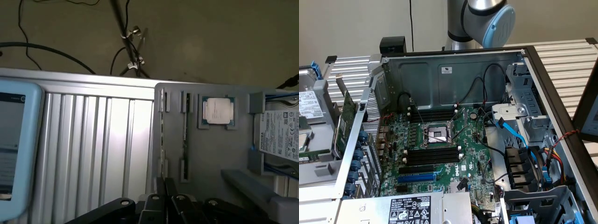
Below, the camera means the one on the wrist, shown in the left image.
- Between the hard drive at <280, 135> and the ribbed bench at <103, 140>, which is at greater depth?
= ribbed bench
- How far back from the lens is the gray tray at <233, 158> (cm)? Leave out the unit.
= 31.1
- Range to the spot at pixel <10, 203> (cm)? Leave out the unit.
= 27.7
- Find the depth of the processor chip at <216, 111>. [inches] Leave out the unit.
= 11.8
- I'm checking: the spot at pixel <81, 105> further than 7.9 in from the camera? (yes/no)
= yes
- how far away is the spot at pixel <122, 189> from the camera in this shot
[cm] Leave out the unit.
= 31.5
